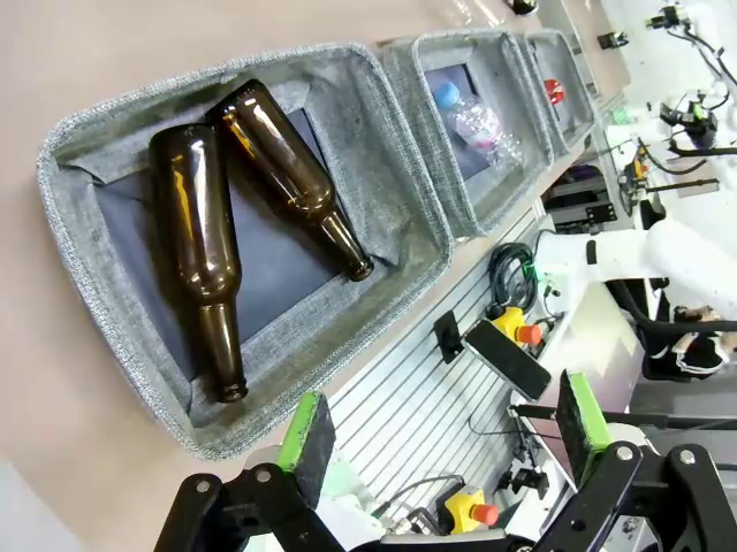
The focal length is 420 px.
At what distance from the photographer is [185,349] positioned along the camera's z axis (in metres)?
0.290

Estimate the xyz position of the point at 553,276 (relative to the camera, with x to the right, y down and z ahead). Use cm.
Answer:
(42.8, -1.3, 90.4)

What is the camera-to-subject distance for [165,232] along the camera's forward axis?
25.8cm

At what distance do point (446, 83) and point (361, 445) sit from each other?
519mm

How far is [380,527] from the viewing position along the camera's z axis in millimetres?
509

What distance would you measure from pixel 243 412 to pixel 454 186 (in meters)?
0.278

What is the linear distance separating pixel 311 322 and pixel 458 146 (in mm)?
328

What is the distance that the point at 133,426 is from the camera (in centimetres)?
26.5

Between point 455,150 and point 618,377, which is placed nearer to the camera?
point 455,150

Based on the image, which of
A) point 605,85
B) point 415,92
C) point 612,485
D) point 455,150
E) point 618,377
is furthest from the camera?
point 605,85

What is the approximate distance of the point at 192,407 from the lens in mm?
284

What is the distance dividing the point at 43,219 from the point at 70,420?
0.144 m

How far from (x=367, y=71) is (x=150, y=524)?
42.1cm

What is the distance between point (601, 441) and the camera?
0.090 m

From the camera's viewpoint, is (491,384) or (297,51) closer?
(297,51)

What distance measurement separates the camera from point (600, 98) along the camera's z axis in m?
1.261

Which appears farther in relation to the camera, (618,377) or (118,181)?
(618,377)

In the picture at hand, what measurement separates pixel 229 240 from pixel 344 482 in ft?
1.419

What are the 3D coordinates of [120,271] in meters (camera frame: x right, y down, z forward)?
(-0.175, -0.007, 0.259)

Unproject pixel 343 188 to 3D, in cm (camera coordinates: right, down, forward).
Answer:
(-2.4, -9.0, 39.0)

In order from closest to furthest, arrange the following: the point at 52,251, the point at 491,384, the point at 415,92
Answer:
1. the point at 52,251
2. the point at 415,92
3. the point at 491,384

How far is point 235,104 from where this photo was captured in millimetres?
270

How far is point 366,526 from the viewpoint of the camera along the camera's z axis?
1.545 ft
